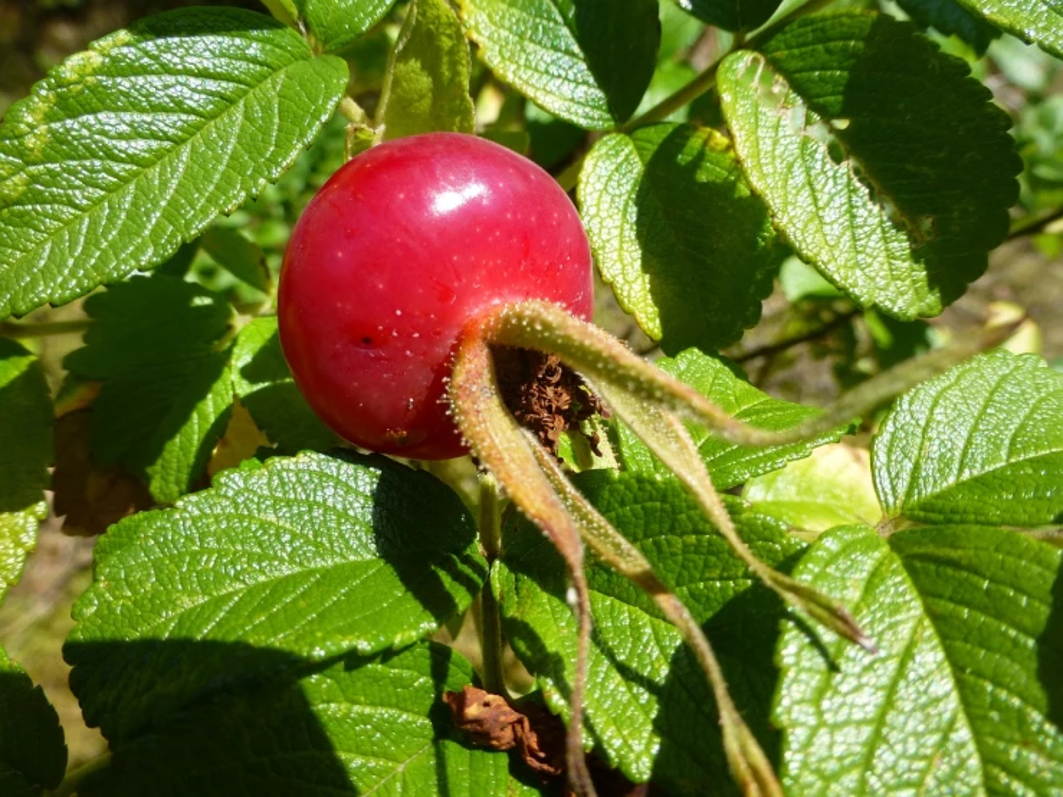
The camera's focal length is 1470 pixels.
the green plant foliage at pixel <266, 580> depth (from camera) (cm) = 11.1
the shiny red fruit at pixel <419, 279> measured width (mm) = 25
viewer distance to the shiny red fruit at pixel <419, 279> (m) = 0.111
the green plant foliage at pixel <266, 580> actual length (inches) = 1.3
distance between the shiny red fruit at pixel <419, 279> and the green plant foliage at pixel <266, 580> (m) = 0.025
